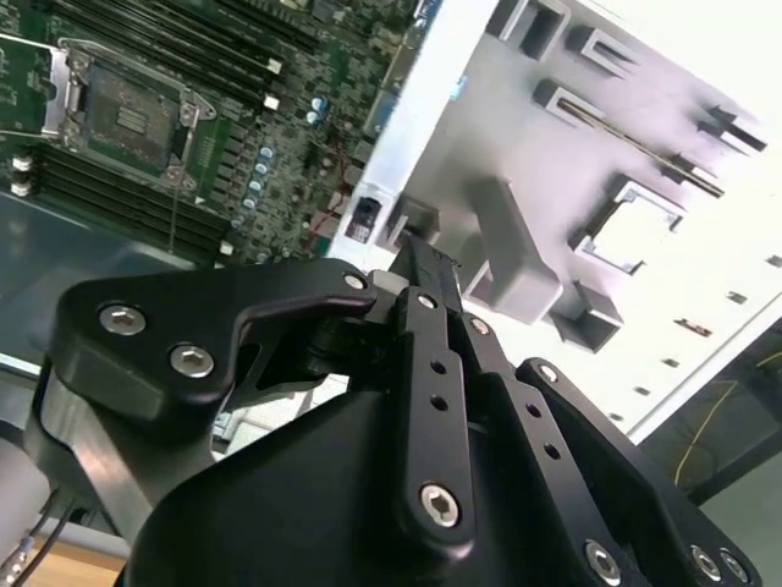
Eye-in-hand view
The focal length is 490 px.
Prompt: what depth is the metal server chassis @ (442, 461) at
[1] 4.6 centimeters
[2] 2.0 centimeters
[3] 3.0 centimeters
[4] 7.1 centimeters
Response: [4] 7.1 centimeters

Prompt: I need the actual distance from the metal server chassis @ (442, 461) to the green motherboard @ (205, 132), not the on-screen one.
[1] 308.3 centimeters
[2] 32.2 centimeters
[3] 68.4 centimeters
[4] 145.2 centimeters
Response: [2] 32.2 centimeters

